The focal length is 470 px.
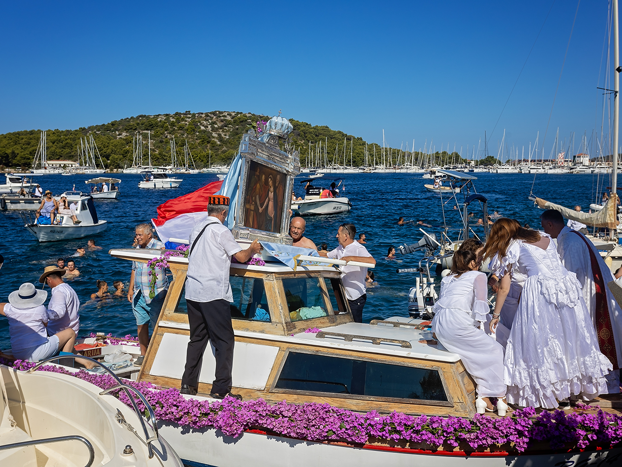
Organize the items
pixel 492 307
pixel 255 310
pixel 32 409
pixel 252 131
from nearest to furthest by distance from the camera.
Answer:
1. pixel 32 409
2. pixel 255 310
3. pixel 252 131
4. pixel 492 307

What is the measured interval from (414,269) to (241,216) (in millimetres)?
5794

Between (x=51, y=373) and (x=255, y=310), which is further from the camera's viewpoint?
(x=255, y=310)

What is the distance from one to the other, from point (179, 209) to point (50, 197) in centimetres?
2329

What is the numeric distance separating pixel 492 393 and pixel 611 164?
1630 centimetres

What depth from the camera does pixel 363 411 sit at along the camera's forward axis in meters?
4.78

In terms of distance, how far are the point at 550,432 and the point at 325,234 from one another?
25323 mm

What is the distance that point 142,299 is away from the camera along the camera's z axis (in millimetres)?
6882

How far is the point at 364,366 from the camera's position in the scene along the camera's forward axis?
4.88 m

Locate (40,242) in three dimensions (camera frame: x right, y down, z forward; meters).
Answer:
(-14.29, 0.48, 24.63)

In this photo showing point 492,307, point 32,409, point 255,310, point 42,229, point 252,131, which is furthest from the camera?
point 42,229

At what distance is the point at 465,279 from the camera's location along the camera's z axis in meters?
4.97

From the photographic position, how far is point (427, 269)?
37.1 feet

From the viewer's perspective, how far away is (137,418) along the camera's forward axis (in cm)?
392

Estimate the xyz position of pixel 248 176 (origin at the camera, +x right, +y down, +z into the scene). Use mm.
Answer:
(-864, -784, 6412)

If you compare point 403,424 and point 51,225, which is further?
point 51,225

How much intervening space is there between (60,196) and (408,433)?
28124 millimetres

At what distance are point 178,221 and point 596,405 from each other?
5.70m

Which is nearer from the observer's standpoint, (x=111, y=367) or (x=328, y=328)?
(x=328, y=328)

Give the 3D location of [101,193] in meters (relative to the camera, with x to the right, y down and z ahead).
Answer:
(-24.05, -4.62, 53.47)

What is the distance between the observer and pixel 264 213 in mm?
6894

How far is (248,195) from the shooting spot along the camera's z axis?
644 cm

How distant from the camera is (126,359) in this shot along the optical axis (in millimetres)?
6900
